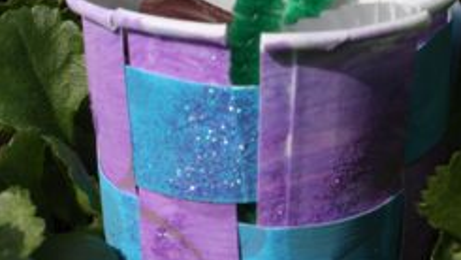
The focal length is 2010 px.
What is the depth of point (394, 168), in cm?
40.7
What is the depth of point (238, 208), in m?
0.399
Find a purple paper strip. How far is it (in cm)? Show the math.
Pixel: (332, 130)
Opposite edges: (283, 225), (382, 38)
Span in the image = sqrt((382 - 283)**2 + (225 - 38)**2) = 212 px
Actual span ~ 4.1 cm
Depth = focal length * actual span / span in the image = 2010 * 4.1 / 212 = 38.9 cm
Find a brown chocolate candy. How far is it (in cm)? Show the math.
Pixel: (183, 8)
Opposite edges: (142, 0), (232, 16)
Span in the image = sqrt((232 - 142)**2 + (16 - 0)**2) = 91 px
Actual span ~ 1.9 cm
Depth = focal length * actual span / span in the image = 2010 * 1.9 / 91 = 42.0 cm
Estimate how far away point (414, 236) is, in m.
0.424
